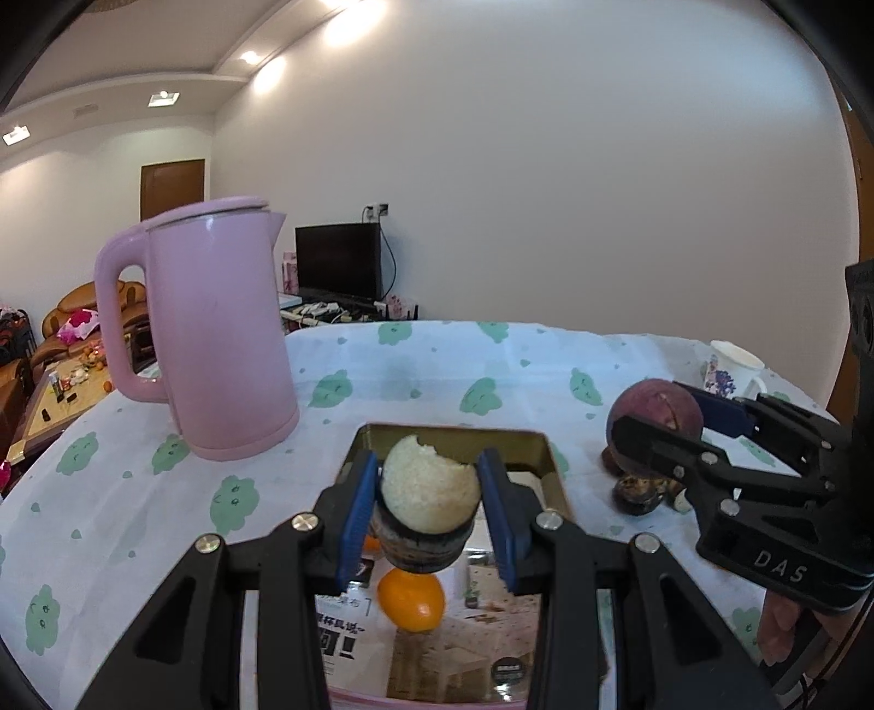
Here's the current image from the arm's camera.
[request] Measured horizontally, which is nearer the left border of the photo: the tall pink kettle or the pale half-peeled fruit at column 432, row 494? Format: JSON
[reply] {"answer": "the tall pink kettle"}
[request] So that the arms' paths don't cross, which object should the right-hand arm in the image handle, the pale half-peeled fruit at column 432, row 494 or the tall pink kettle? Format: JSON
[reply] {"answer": "the pale half-peeled fruit"}
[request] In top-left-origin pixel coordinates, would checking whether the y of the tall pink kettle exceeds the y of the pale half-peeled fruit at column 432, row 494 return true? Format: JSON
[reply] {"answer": "no"}
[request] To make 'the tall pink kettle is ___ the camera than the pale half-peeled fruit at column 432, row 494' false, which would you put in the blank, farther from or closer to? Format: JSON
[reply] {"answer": "closer to"}
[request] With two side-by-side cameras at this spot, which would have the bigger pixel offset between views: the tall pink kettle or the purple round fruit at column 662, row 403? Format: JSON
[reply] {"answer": "the purple round fruit"}
